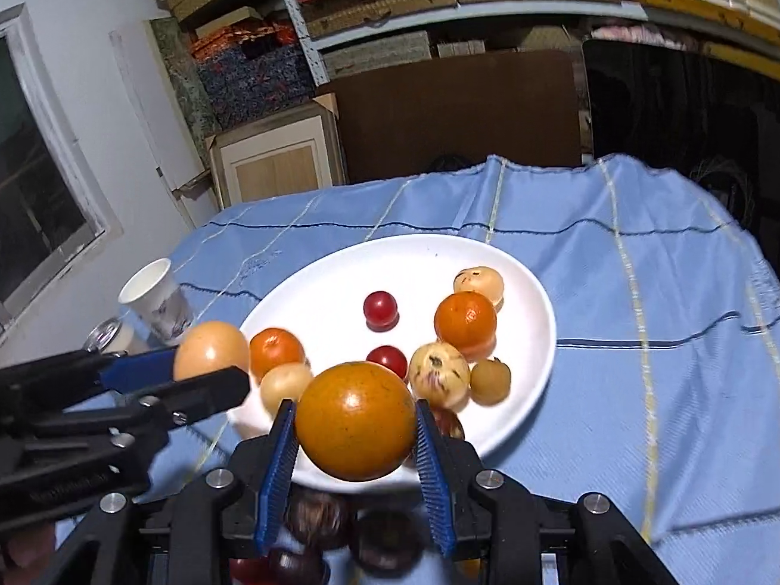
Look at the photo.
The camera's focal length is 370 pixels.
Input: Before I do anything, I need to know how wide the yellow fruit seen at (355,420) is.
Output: 3.5 centimetres
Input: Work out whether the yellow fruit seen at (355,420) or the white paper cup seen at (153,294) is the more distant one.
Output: The white paper cup
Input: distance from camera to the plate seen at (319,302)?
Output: 35.3 centimetres
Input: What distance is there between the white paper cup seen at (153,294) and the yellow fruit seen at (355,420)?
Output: 33.7 centimetres
